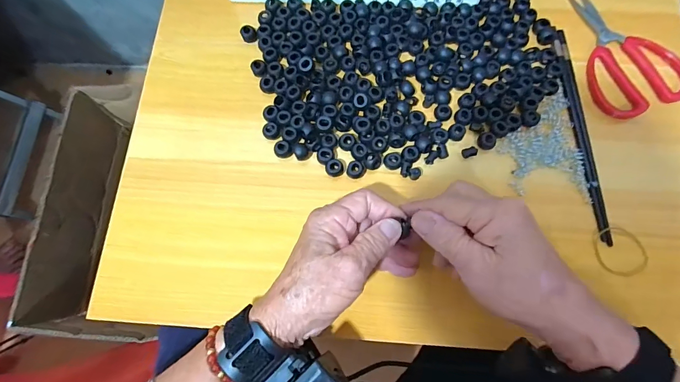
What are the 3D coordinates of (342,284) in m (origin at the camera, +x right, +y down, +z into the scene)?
(0.002, 0.066, 0.241)

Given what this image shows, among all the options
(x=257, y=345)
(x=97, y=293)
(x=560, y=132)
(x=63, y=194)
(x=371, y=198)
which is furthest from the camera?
(x=63, y=194)

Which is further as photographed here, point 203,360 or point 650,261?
point 650,261

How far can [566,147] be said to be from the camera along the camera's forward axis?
0.347 m

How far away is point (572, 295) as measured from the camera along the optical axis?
21.0cm

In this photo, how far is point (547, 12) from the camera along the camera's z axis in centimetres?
40.5

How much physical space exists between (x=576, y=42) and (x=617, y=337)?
1.094ft

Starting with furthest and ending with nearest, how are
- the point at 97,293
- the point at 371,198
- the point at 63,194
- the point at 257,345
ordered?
the point at 63,194
the point at 97,293
the point at 371,198
the point at 257,345

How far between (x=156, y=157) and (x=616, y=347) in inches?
15.87

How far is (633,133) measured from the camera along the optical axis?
36.1 cm

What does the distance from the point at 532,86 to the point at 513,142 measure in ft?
0.211

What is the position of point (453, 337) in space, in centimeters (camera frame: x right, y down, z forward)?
(9.7, 12.6, 29.4)

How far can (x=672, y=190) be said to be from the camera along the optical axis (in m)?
0.340

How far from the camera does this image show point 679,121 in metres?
0.354

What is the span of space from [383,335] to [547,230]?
186 mm

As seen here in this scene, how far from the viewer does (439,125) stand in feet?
1.160

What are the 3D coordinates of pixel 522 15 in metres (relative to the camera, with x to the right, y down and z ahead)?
(0.206, -0.199, 0.386)

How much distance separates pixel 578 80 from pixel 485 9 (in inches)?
5.08

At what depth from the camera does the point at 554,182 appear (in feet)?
1.110

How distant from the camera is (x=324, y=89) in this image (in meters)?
0.353

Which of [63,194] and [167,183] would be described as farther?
[63,194]

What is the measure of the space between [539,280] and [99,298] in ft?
1.195

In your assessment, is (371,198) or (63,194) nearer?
(371,198)
